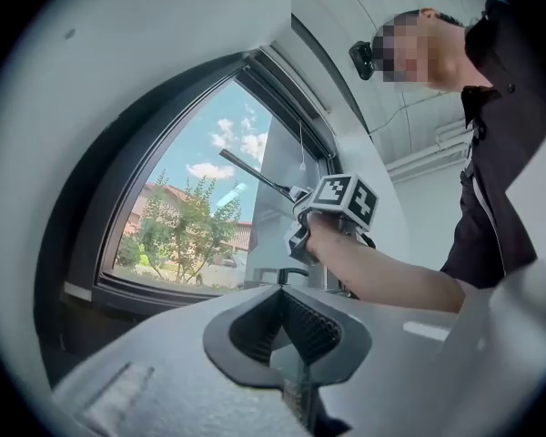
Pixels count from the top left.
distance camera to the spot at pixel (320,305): 72 mm
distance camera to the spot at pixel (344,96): 961 mm
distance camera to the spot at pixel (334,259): 186 mm
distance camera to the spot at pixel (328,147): 718 mm
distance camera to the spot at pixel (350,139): 768 mm
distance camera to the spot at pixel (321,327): 62 mm
